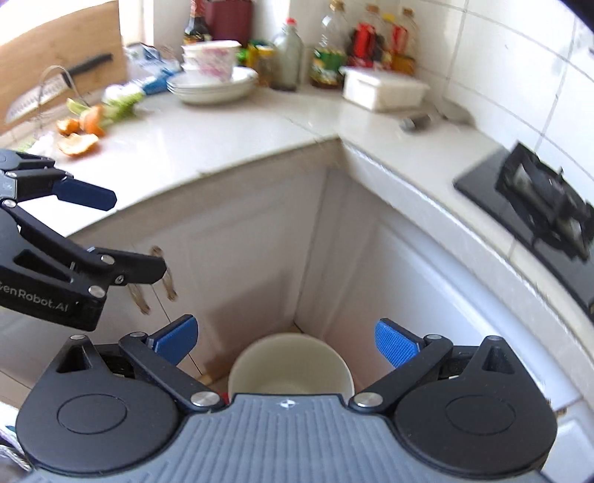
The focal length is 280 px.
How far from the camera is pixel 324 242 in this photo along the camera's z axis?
0.64 metres

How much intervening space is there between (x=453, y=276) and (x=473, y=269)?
0.08 metres

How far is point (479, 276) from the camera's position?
0.30 metres

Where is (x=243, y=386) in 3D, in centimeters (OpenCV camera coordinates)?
(-10.2, 29.9, 57.9)

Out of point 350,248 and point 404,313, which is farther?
point 350,248

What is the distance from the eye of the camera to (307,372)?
0.65 meters

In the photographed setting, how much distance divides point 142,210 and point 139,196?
0.01m

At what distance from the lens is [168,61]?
509 mm

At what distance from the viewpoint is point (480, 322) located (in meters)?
0.35

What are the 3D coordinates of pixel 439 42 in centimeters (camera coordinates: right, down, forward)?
(44.8, -63.1, 54.5)

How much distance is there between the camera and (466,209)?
304 millimetres

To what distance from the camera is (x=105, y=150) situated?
12.91 inches

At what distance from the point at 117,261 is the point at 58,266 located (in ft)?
0.13

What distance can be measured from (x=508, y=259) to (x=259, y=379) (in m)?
0.60

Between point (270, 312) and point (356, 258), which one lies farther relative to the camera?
point (270, 312)

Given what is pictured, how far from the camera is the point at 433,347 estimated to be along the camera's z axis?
7.9 cm

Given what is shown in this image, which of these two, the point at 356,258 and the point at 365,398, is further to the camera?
the point at 356,258
